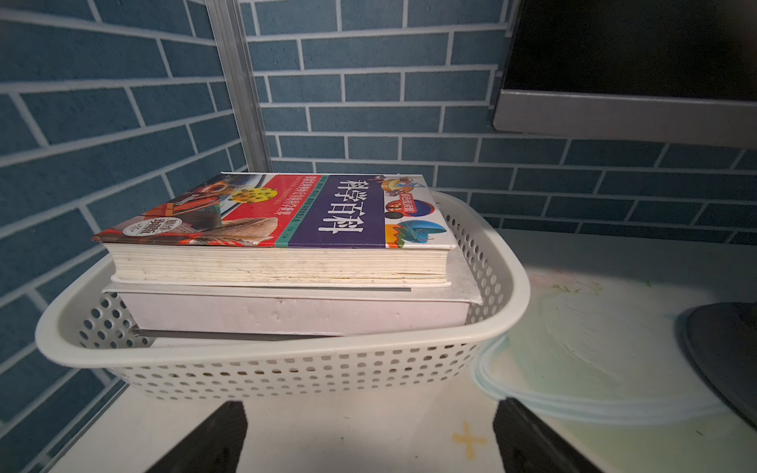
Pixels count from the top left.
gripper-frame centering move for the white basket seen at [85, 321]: 21.3 cm to the left, then 4.3 cm down.
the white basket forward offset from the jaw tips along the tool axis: 9.4 cm.
